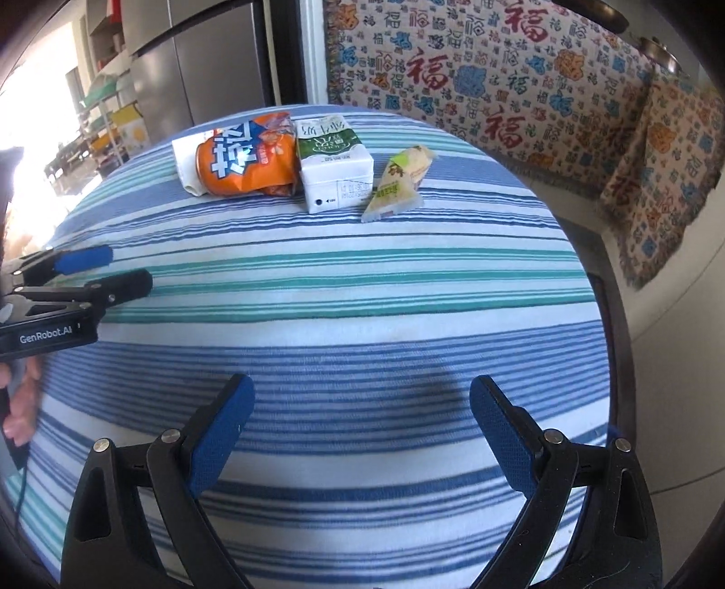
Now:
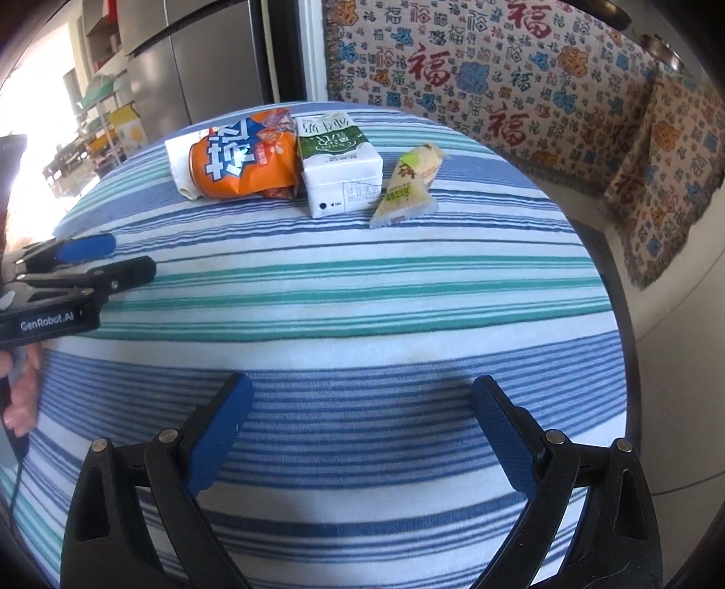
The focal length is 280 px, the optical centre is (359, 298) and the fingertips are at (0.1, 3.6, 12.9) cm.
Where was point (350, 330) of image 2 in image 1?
[340, 312]
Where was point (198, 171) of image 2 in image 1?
[204, 170]
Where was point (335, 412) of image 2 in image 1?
[324, 384]
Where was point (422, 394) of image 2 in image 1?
[406, 370]
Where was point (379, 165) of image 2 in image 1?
[370, 165]
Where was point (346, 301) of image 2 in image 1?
[338, 287]
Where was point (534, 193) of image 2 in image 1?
[521, 192]
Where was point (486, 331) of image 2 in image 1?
[468, 315]
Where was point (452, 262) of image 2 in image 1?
[438, 253]
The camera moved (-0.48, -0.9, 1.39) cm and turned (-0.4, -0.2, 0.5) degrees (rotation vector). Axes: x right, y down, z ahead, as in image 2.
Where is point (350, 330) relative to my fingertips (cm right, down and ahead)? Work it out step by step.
Same point in image 1: (340, 312)
Lens distortion: small
Without the rotation = (340, 312) rotated by (0.4, 0.2, -0.5) degrees = (341, 310)
Parallax in y = 310 - 330 = -20 px
Pixels from centre = 310 - 298 = 12 px
Depth = (focal length * move down - pixels from centre * move ahead) / parallax = (280 * (-0.9) - 12 * 1.39) / (-20) = (-252 - 16.68) / (-20) = -268.68 / (-20) = 13.4 cm
Right of the camera = (x - centre x) * depth / focal length = (350 - 359) * 13.4 / 280 = -0.4 cm
Down from the camera = (y - centre y) * depth / focal length = (330 - 298) * 13.4 / 280 = 1.5 cm
From the fingertips = (right, down, depth) - fingertips = (-0.4, 1.5, 13.4) - (0.1, 3.6, 12.9) = (-0.5, -2.1, 0.5) cm
Would the fingertips close on that exact spot? no
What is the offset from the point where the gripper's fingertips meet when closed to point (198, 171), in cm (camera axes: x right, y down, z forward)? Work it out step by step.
Same point in image 1: (204, 170)
Lens distortion: too large to triangulate
Estimated depth ~ 15.9 cm
Right of the camera ~ -11.4 cm
Down from the camera ~ -9.0 cm
From the fingertips = (right, down, depth) - fingertips = (-11.4, -9.0, 15.9) - (0.1, 3.6, 12.9) = (-11.5, -12.6, 3.0) cm
Would the fingertips close on that exact spot? no
